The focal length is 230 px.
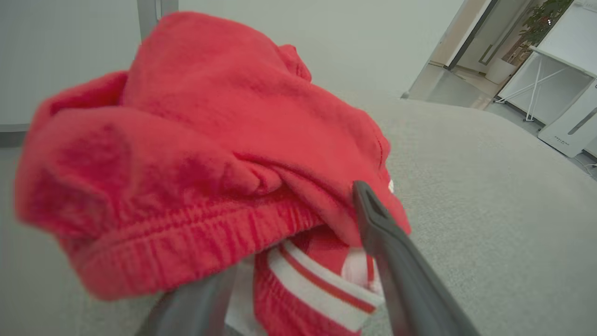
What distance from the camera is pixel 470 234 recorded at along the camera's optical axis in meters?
0.219

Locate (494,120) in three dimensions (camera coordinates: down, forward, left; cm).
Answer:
(-11.6, 54.6, -48.4)

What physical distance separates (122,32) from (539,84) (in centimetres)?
346.4

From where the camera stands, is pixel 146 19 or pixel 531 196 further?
pixel 146 19

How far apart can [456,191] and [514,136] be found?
1.296ft

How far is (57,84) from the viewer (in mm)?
485

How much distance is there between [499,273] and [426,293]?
0.685 ft

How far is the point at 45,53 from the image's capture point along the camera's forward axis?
17.29 inches

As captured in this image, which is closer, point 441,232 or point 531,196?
point 441,232

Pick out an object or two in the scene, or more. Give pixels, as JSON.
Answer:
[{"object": "shorts", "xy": [210, 140]}]

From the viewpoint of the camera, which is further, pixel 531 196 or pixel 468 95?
pixel 468 95

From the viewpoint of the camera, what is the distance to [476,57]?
10.610ft

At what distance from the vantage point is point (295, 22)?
0.613m

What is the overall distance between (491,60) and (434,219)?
180.17 inches

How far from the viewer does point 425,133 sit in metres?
0.359

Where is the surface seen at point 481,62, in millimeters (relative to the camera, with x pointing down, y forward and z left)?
(-1593, 3360, -2794)

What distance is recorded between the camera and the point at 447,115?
1.517ft

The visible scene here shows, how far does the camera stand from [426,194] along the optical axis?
241 mm
